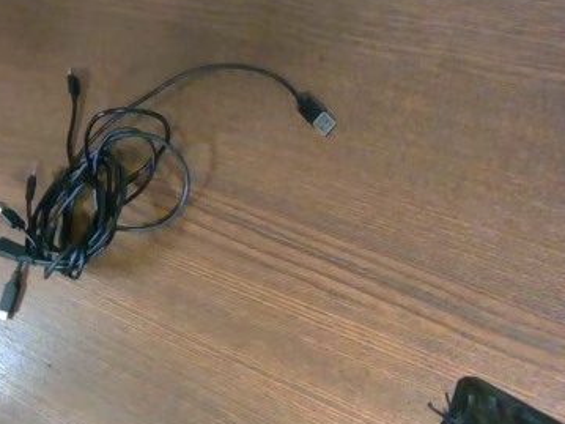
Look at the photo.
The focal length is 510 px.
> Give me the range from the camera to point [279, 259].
Its depth is about 365mm.
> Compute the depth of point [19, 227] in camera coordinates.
Roughly 408mm.
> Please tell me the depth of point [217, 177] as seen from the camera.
Point [217, 177] sits about 387mm away.
